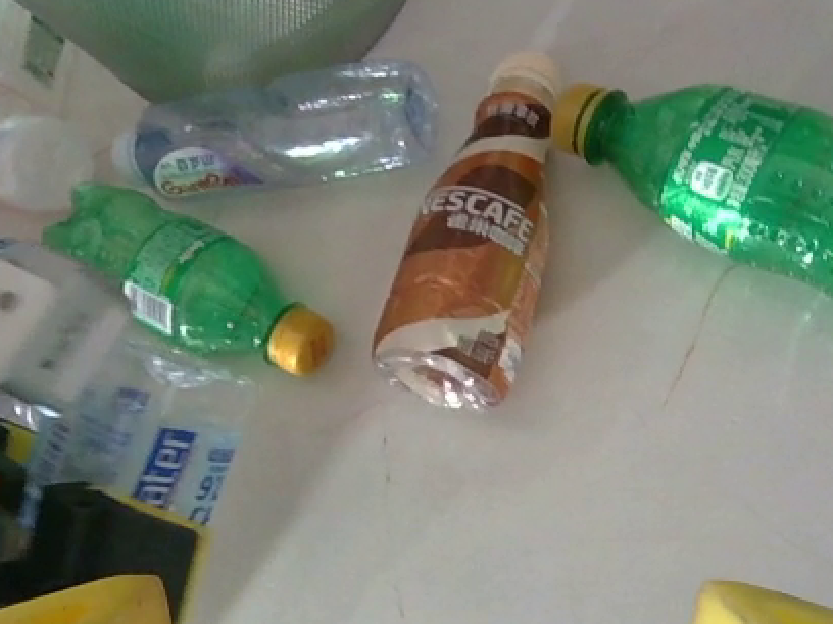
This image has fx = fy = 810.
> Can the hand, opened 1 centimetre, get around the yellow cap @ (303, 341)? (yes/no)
no
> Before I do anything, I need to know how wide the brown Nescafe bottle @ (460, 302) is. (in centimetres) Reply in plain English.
The breadth of the brown Nescafe bottle @ (460, 302) is about 5.3 centimetres.
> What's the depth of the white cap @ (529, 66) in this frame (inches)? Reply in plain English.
The estimated depth of the white cap @ (529, 66) from the camera is 14.2 inches.
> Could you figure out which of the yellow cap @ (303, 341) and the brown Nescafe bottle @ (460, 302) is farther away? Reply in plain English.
In this photo, of the yellow cap @ (303, 341) and the brown Nescafe bottle @ (460, 302), the more distant one is the yellow cap.
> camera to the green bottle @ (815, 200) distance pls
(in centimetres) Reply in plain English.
In camera coordinates, the green bottle @ (815, 200) has a depth of 26.6 centimetres.
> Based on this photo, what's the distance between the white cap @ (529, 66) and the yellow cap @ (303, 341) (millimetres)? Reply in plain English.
distance from the white cap @ (529, 66) to the yellow cap @ (303, 341) is roughly 161 millimetres
